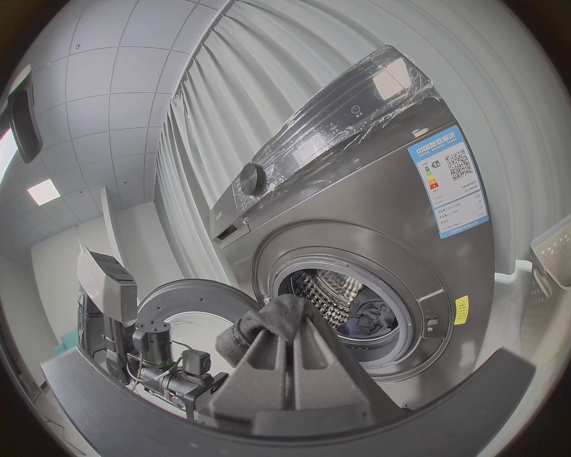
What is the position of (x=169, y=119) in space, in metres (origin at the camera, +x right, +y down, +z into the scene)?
(-1.579, -1.478, 1.517)

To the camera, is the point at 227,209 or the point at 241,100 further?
the point at 241,100

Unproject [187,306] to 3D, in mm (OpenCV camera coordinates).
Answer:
(-261, 208, 340)

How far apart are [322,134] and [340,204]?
0.096 metres

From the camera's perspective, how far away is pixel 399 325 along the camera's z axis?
194 mm

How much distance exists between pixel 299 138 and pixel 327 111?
2.09 inches

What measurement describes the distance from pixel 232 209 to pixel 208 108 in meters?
1.401

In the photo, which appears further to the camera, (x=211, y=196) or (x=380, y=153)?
(x=211, y=196)

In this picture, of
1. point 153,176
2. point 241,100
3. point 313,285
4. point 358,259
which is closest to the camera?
point 358,259

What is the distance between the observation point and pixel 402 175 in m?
0.142

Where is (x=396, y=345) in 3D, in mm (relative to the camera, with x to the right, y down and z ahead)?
(208, 220, 205)

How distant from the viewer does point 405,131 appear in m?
0.123

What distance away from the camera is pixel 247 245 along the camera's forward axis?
1.204 ft

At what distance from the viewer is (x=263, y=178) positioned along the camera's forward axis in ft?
0.853

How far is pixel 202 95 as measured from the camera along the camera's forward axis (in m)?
1.082

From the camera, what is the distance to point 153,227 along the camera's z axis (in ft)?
10.482

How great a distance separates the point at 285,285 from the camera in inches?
15.42

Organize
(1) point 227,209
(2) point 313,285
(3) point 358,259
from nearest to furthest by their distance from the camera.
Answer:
(3) point 358,259
(1) point 227,209
(2) point 313,285

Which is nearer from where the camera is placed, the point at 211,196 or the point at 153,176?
the point at 211,196

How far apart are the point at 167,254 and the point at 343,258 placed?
14.012ft

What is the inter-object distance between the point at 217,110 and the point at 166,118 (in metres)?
1.397

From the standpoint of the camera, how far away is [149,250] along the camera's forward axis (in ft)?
9.716

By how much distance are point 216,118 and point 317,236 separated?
4.554ft
